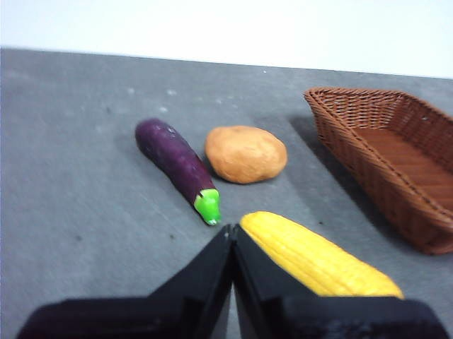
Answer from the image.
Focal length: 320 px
Teleop check — nudging the hand 40cm forward, would it still be short of the basket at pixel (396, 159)?
Answer:
No
Compute the distance from the fingertips to the potato. Use cm. Leave out the unit.
Answer:
19.9
Is the separation between the eggplant and the tool tip below 10cm?
Answer:
No
